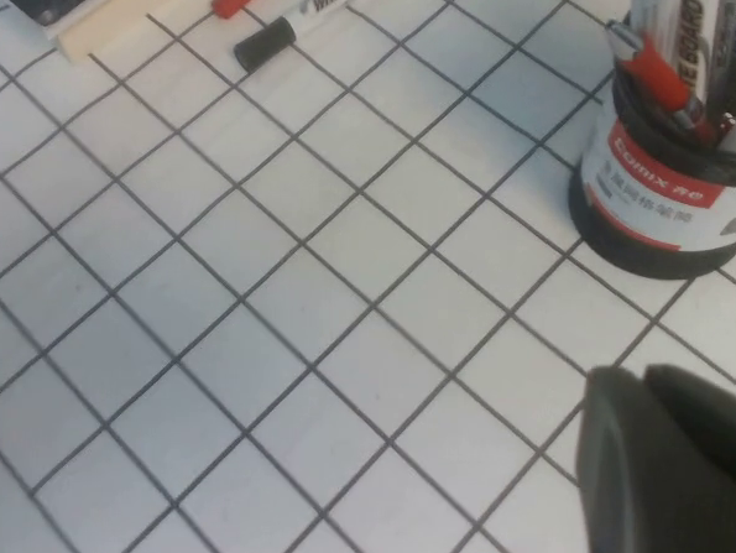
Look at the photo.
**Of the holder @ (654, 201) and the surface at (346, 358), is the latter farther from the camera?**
yes

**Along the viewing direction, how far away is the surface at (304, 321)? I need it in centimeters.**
It's 34.5 cm away.

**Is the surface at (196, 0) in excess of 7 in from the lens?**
yes

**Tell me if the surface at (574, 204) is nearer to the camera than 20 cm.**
no

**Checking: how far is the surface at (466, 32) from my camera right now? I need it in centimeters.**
41.4 cm from the camera.

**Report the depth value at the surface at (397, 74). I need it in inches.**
Close to 15.9 in.

